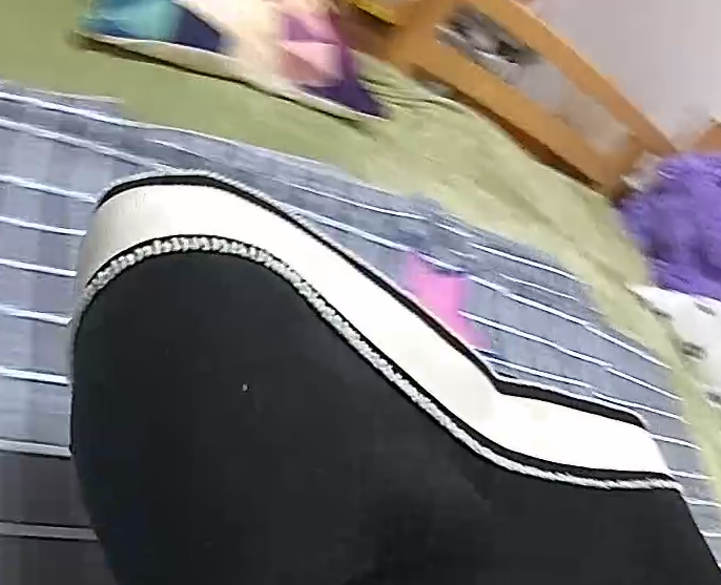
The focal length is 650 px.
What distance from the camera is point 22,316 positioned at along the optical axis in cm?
29.2

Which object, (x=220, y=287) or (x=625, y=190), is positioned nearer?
(x=220, y=287)

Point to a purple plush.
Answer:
(706,225)

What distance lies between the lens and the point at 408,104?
3.286ft

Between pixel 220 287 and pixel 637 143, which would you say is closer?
pixel 220 287

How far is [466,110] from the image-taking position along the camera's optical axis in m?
1.181

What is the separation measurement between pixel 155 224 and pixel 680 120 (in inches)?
70.84

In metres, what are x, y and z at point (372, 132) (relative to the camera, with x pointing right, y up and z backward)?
(0.020, 0.208, -0.826)

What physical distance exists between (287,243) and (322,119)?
59.3cm

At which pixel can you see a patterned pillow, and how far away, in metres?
(241, 27), 0.669 metres

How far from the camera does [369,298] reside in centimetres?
20.3

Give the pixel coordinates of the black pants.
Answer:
(333, 483)

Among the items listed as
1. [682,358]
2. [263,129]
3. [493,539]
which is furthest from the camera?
[682,358]

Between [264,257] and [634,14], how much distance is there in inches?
82.70

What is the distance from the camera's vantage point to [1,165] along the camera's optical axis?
36.0 centimetres

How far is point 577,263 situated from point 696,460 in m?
0.395

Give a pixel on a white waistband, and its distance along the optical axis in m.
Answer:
(355, 295), 0.199 m

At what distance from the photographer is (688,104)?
5.265ft

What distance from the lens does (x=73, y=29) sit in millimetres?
591

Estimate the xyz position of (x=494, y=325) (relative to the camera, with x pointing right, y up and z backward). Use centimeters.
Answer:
(12.2, -2.6, -58.5)

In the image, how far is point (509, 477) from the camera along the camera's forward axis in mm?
230
